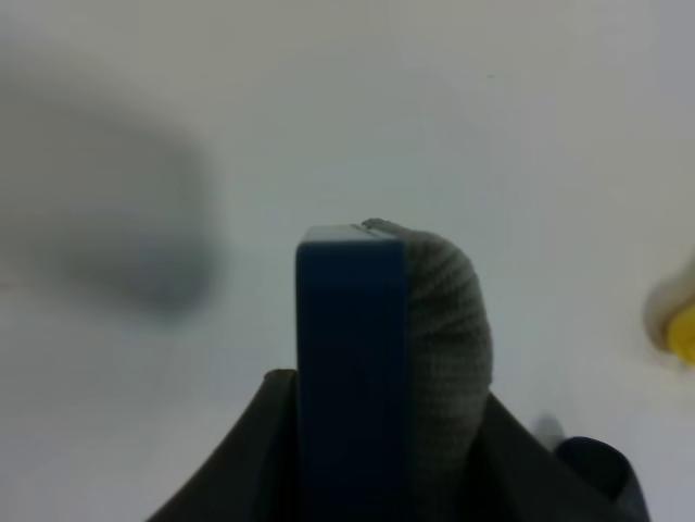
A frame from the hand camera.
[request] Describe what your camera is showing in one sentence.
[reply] A dark gripper holds a dark blue block with a grey, fabric-like side over a pale surface, with a blurry grey shape on the left and a yellow item and a dark cylindrical item on the right.
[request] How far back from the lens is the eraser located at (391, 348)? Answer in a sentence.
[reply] The depth of the eraser located at (391, 348) is 8.1 centimetres.
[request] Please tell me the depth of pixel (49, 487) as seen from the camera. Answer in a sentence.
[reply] From the viewpoint of this photo, pixel (49, 487) is 18.7 centimetres away.
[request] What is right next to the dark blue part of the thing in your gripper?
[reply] a grey, fabric-like part
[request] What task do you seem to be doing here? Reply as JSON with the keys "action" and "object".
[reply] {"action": "holding above a pale surface", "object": "dark blue block with a grey, fabric-like side"}
